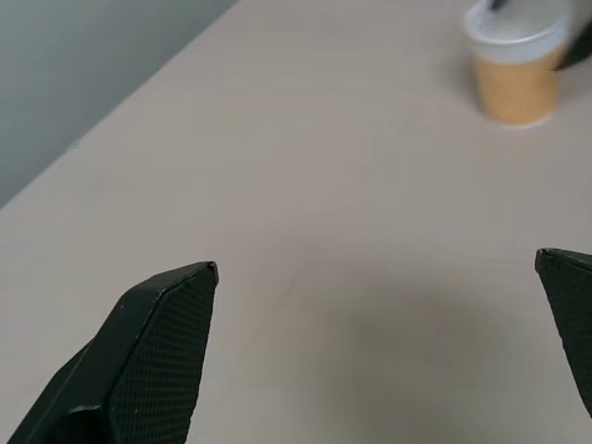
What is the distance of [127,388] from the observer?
64 millimetres

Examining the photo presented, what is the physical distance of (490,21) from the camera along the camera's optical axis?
344 millimetres

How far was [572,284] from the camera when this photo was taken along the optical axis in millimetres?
87

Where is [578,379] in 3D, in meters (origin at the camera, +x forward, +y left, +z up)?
(0.086, -0.051, -0.029)

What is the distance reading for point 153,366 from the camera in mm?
71

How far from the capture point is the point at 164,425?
74 millimetres

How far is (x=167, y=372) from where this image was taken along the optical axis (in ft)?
0.250

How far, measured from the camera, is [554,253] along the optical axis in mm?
95

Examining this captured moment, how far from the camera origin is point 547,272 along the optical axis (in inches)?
3.84

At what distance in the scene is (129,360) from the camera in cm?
6.6

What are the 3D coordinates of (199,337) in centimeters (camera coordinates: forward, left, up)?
(9.3, 1.8, -2.2)

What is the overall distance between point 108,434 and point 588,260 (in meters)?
0.082

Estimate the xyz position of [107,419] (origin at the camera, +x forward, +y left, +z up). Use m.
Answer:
(0.060, 0.022, -0.024)
